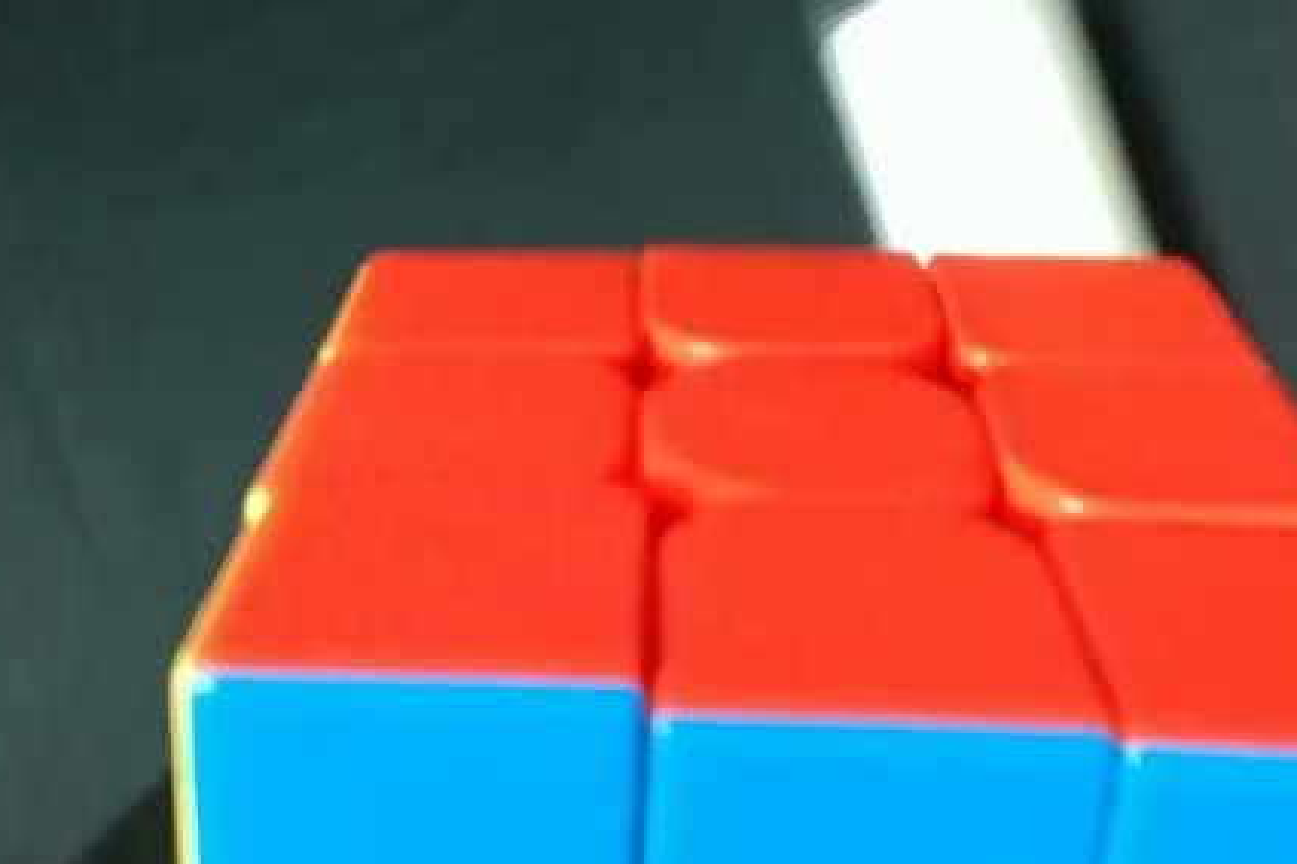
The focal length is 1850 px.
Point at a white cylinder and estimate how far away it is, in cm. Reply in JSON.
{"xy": [959, 74], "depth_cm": 36.8}
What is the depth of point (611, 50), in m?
0.428
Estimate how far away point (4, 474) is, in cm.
44.6
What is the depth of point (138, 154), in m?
0.449
